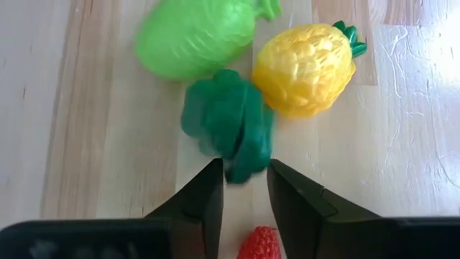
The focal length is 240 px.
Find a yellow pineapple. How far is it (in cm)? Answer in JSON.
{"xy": [305, 67], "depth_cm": 11.2}
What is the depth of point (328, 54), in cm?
11.5
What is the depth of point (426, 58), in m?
0.166
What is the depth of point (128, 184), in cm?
13.7
